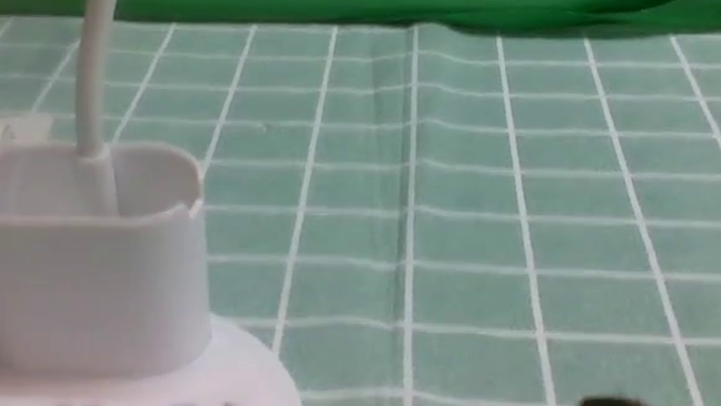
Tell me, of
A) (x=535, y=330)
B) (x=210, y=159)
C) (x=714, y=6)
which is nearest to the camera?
(x=535, y=330)

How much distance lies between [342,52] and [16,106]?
7.03 inches

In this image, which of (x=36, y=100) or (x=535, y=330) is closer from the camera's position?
(x=535, y=330)

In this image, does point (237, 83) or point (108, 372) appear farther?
point (237, 83)

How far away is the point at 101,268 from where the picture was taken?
327 mm

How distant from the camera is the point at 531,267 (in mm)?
452

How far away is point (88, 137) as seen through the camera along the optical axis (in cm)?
34.1

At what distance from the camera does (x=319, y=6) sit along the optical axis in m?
0.656

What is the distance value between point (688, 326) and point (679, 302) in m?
0.014

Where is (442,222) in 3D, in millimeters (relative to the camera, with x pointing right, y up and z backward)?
(35, -8, -478)

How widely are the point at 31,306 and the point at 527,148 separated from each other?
0.274 metres

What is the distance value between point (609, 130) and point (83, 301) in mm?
305

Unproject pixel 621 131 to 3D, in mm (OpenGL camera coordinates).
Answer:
(127, 35, -550)

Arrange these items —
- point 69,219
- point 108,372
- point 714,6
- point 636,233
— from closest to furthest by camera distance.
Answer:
point 69,219 < point 108,372 < point 636,233 < point 714,6

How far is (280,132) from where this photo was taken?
1.780 ft

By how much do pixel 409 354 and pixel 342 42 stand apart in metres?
0.274

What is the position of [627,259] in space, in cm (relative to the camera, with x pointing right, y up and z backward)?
(10.8, -2.3, -45.9)

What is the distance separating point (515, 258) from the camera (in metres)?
0.457

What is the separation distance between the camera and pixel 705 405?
386 millimetres

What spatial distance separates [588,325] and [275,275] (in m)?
0.122

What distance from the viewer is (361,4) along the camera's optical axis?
0.656m

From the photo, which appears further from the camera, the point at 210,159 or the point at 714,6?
the point at 714,6

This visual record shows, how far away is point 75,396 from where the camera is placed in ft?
1.109
